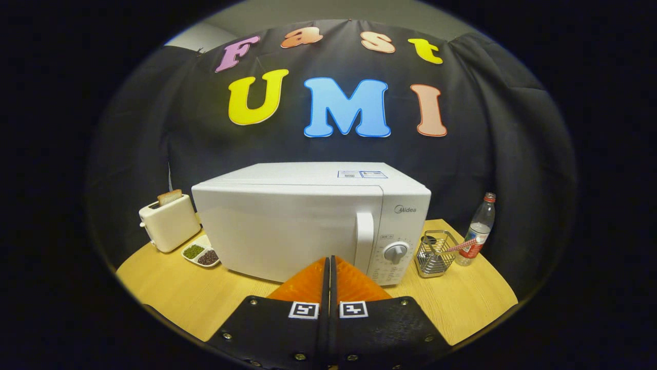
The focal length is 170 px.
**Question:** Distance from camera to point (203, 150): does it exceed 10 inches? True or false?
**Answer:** true

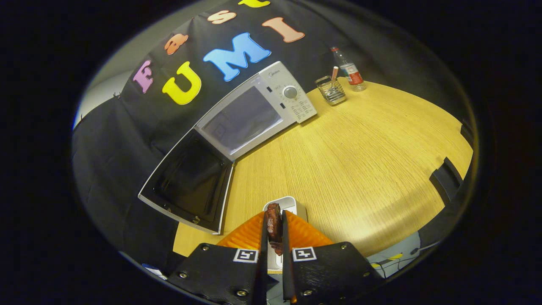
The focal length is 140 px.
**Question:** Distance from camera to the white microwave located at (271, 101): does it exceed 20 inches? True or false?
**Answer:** false

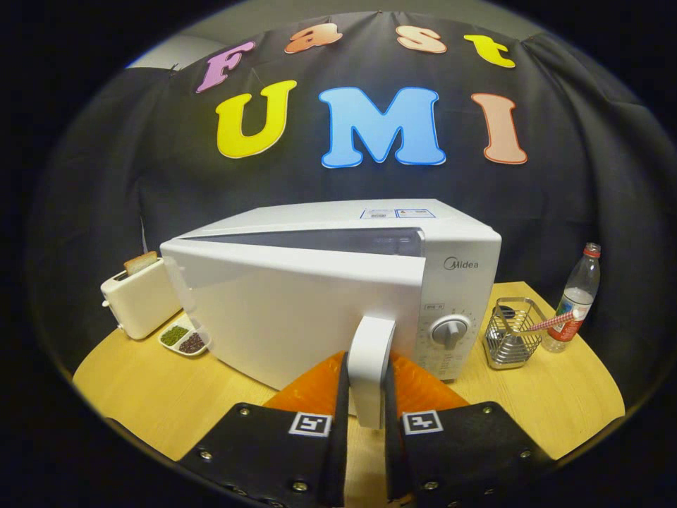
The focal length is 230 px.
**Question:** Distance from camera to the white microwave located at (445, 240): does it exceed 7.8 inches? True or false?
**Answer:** false

